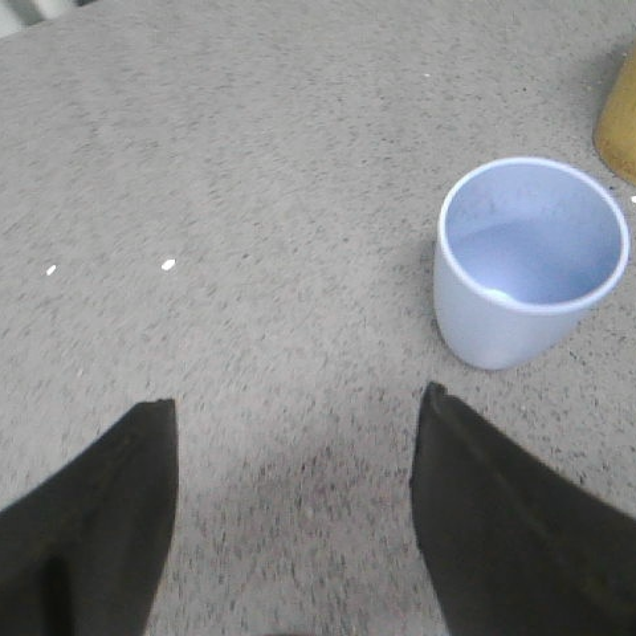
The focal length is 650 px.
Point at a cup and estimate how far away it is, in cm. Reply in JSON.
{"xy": [534, 237], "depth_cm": 32.6}
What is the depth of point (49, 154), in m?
0.455
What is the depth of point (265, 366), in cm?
37.1
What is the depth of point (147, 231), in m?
0.420
